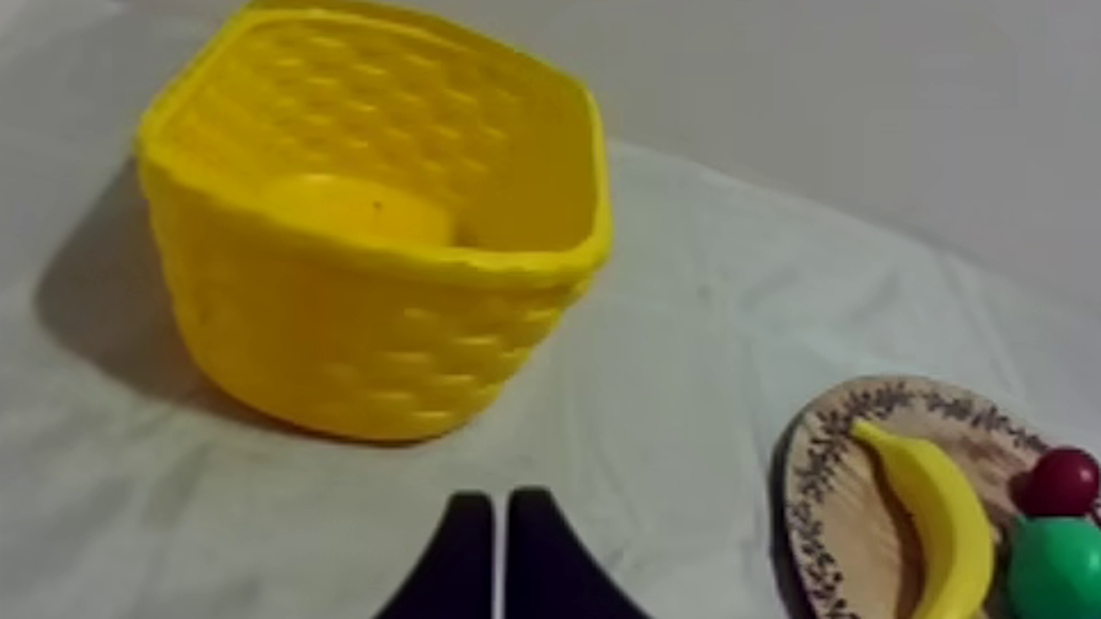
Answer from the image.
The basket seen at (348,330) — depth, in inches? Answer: 12.6 in.
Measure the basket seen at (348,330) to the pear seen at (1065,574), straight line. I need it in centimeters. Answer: 37.4 cm.
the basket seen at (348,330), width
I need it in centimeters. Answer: 17.7 cm.
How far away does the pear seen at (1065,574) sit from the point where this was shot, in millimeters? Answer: 369 mm.
